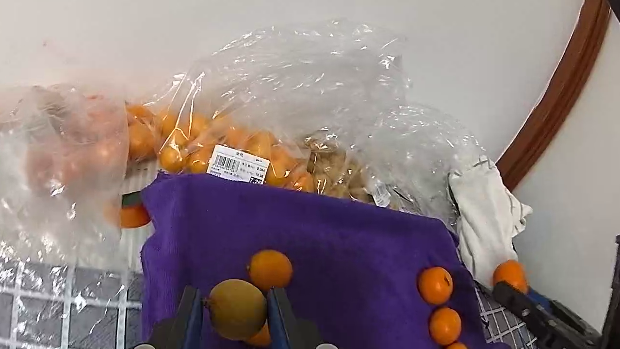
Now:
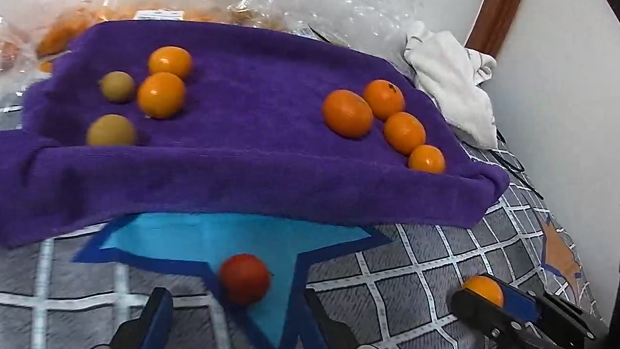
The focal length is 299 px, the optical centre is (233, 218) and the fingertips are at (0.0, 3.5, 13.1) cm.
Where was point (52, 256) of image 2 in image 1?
out of view
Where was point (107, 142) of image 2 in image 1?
out of view
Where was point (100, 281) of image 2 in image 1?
out of view
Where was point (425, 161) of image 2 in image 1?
out of view
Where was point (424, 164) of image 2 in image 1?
out of view
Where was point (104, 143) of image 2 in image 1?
out of view
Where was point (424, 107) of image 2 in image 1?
[465, 289]
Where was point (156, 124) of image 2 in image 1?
out of view
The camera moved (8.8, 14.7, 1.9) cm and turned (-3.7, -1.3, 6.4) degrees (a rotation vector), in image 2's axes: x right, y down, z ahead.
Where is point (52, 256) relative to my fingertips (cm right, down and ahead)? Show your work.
Match in image 1: out of view, so can't triangulate
Depth by eye ≈ 12.9 cm
Right of the camera ≈ -9.1 cm
Down from the camera ≈ 1.9 cm
Offset = (right, down, depth) − fingertips = (-9.1, 1.9, 12.9) − (0.0, 3.5, 13.1) = (-9.1, -1.6, -0.2) cm
Between the fingers? no
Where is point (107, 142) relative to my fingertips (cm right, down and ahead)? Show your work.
Match in image 1: out of view, so can't triangulate
Depth by eye ≈ 15.0 cm
Right of the camera ≈ -6.9 cm
Down from the camera ≈ -4.2 cm
Offset = (right, down, depth) − fingertips = (-6.9, -4.2, 15.0) − (0.0, 3.5, 13.1) = (-6.9, -7.7, 1.9) cm
Between the fingers? no
